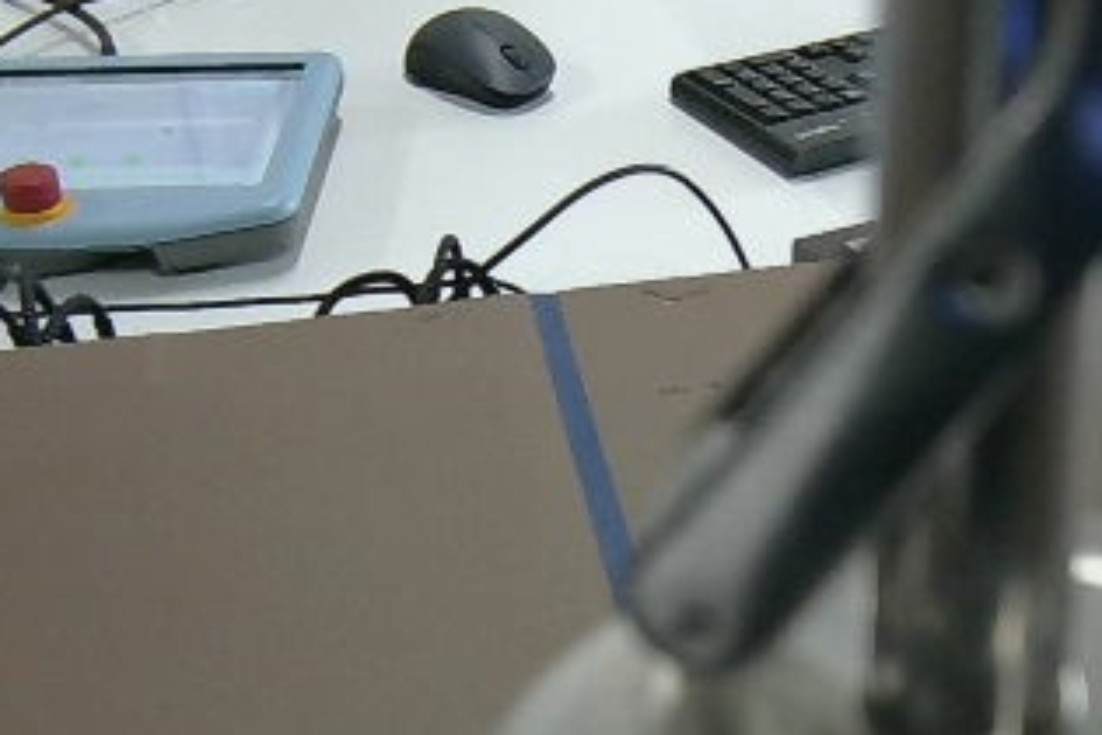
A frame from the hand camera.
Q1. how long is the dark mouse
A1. around 3.6 inches

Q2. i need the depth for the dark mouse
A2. around 39.6 inches

